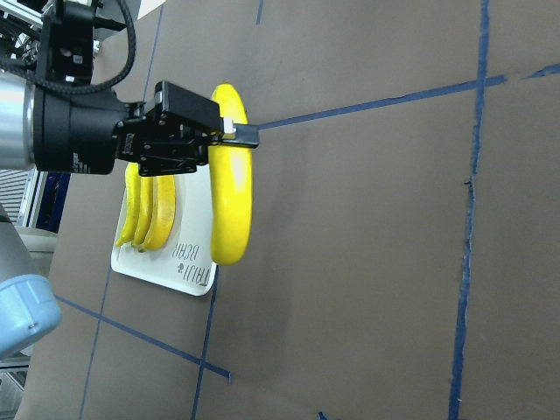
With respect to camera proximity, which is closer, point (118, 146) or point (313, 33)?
point (118, 146)

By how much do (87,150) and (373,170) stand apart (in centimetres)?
34.0

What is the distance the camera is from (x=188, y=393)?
64.6 cm

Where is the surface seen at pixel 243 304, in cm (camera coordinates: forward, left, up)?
(62.6, 5.8, -14.9)

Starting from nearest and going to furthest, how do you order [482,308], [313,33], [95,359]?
1. [482,308]
2. [313,33]
3. [95,359]

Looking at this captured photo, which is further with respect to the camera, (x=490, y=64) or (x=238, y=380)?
(x=238, y=380)

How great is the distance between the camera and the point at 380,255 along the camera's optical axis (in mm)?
492

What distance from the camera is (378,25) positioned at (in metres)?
0.57

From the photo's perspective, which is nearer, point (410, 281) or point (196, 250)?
point (410, 281)

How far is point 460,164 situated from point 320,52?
30.0cm

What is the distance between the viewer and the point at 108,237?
918 millimetres

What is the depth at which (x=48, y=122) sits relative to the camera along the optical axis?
0.30 meters

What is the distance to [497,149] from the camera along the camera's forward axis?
427 mm

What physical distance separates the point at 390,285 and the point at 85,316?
29.19 inches

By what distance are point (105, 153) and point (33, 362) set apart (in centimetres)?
98.9

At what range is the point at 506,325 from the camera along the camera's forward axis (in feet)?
1.28

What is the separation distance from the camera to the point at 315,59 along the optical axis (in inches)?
25.03

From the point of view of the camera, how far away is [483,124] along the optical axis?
44.0cm

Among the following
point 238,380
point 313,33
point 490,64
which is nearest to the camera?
point 490,64

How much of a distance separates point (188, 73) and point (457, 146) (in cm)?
60.9

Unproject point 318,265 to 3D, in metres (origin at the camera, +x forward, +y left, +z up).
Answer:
(0.551, -0.050, -0.078)

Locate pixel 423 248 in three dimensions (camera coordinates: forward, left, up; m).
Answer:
(0.457, -0.160, -0.045)

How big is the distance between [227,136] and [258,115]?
0.36 meters
